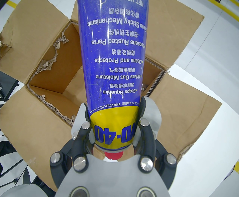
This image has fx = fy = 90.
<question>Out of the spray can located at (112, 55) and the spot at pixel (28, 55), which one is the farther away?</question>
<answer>The spot at pixel (28, 55).</answer>
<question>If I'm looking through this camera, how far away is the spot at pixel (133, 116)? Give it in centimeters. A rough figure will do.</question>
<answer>Around 10 centimeters.</answer>
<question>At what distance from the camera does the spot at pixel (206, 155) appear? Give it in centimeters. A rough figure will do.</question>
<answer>Around 31 centimeters.</answer>
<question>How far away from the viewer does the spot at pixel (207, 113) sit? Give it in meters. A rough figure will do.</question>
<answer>Around 0.17 meters.</answer>
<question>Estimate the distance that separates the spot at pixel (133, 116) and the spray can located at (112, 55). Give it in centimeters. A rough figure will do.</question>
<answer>Around 6 centimeters.</answer>
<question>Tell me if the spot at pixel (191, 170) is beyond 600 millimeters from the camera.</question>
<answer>No.</answer>
